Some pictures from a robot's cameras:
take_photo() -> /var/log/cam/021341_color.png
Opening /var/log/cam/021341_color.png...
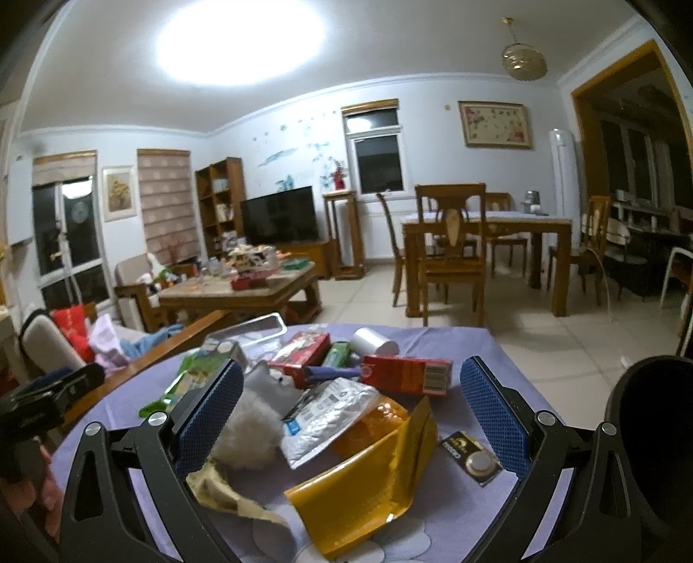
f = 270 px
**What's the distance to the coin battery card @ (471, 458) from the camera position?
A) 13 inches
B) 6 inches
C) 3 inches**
B) 6 inches

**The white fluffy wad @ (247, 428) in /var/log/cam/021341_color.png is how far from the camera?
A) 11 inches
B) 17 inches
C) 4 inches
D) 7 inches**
D) 7 inches

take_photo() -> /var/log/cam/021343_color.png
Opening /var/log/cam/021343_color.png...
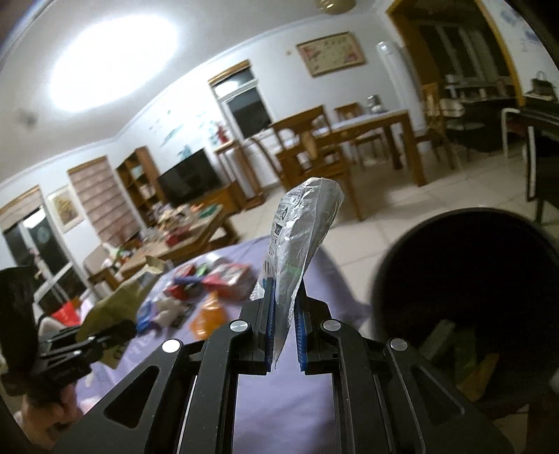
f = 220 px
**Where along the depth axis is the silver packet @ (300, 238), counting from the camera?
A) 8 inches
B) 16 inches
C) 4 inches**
C) 4 inches

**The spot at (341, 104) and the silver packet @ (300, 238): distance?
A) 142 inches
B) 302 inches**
A) 142 inches

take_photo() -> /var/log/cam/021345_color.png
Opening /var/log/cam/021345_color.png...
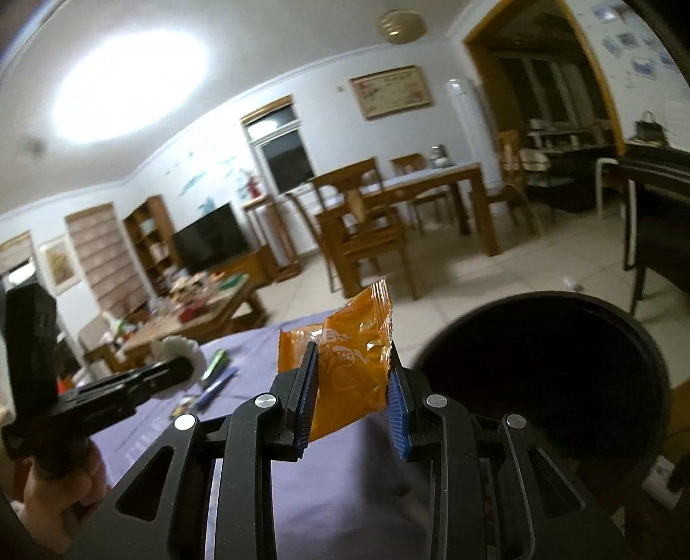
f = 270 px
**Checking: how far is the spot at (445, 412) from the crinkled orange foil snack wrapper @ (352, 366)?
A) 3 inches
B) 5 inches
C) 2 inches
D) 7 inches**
C) 2 inches

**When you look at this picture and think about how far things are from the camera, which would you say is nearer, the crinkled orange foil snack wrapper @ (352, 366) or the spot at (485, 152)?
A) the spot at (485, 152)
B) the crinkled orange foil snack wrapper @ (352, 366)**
B) the crinkled orange foil snack wrapper @ (352, 366)

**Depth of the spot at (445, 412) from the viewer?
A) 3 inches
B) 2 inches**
A) 3 inches

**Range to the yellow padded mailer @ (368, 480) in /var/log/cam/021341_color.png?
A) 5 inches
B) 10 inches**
A) 5 inches

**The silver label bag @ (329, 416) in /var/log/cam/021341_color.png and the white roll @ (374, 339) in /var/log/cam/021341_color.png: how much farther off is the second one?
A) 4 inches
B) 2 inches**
A) 4 inches

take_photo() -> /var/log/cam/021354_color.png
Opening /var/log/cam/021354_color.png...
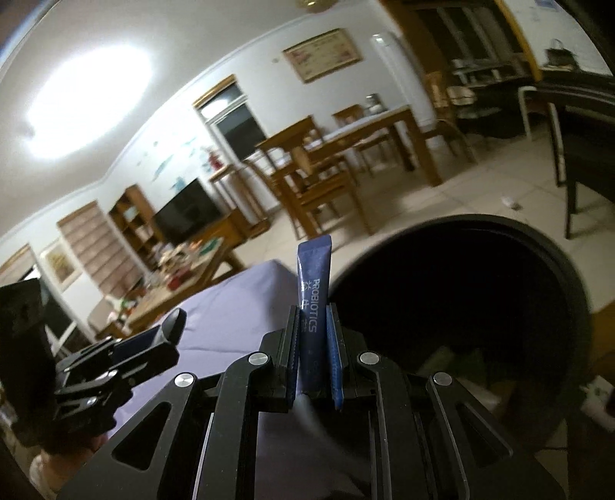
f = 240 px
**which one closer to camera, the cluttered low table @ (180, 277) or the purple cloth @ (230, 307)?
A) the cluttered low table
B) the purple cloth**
B) the purple cloth

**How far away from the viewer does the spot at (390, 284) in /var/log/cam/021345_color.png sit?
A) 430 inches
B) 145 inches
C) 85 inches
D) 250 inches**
C) 85 inches

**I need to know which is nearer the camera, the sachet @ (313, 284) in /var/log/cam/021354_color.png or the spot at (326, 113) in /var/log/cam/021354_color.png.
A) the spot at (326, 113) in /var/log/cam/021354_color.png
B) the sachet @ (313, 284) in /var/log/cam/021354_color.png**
B) the sachet @ (313, 284) in /var/log/cam/021354_color.png

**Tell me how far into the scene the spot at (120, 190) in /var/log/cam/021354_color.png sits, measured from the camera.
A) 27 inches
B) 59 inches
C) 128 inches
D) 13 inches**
C) 128 inches

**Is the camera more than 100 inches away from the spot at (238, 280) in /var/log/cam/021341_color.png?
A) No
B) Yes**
A) No

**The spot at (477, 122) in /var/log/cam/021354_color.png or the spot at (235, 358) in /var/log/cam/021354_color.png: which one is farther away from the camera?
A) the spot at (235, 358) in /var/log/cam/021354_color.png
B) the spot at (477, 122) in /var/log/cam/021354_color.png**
B) the spot at (477, 122) in /var/log/cam/021354_color.png

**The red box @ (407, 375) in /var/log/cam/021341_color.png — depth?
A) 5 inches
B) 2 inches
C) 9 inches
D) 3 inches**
C) 9 inches

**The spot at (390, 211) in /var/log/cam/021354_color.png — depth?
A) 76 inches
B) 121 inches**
A) 76 inches

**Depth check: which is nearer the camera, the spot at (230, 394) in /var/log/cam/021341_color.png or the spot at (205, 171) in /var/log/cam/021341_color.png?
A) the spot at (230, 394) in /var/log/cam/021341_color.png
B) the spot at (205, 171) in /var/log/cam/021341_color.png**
A) the spot at (230, 394) in /var/log/cam/021341_color.png

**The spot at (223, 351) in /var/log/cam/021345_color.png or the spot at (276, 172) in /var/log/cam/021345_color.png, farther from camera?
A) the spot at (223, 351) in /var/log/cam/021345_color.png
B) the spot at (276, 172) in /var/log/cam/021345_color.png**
B) the spot at (276, 172) in /var/log/cam/021345_color.png

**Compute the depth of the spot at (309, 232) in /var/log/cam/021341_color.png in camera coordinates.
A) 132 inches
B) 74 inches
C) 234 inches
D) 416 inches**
A) 132 inches

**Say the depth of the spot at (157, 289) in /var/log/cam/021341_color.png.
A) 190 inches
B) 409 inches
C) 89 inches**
C) 89 inches

